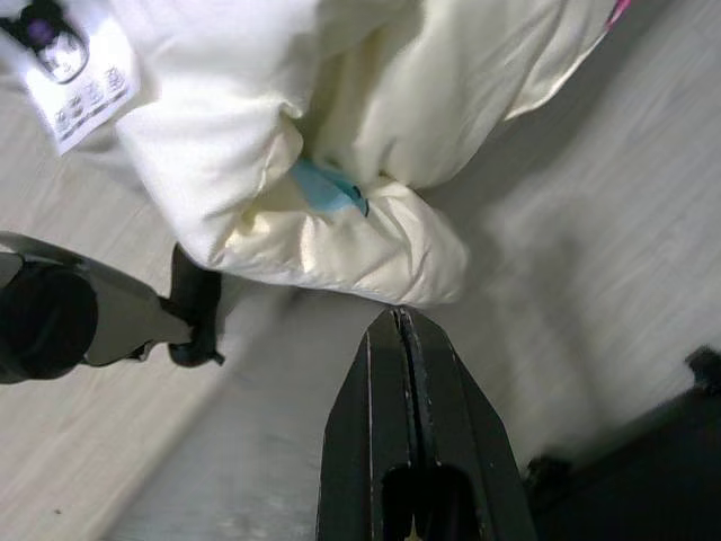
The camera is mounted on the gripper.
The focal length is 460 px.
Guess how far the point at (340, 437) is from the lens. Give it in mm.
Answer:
73 millimeters
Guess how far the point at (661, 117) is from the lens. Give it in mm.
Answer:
616 millimeters
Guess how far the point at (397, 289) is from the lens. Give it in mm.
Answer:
264 millimeters
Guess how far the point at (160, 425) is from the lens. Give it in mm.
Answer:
682 millimeters
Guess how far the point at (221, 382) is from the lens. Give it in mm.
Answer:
665 millimeters
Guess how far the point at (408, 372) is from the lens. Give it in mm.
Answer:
83 millimeters
